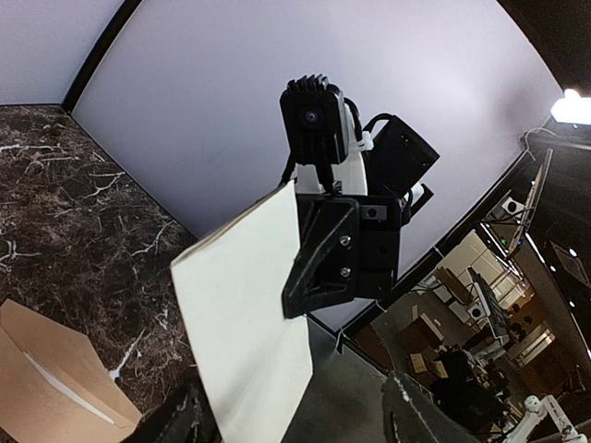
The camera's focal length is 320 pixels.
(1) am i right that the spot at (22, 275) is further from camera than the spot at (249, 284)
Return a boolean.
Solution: true
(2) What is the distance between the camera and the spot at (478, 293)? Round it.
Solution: 0.58 metres
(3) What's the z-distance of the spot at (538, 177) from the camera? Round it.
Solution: 0.54 metres
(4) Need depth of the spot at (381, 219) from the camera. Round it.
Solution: 0.20 metres
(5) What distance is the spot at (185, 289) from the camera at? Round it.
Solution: 0.08 metres
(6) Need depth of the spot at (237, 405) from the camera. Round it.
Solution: 0.10 metres
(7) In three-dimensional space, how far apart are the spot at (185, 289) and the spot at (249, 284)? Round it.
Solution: 0.04 metres
